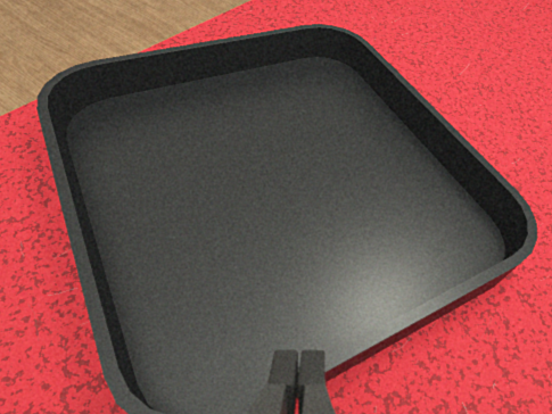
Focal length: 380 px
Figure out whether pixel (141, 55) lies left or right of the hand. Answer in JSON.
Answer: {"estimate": "left"}
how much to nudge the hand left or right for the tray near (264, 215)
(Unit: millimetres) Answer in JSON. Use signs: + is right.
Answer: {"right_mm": -37}
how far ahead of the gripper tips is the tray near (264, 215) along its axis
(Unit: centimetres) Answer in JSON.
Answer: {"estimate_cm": 15.5}
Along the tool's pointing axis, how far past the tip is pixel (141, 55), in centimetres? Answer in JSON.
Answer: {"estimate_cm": 23.2}
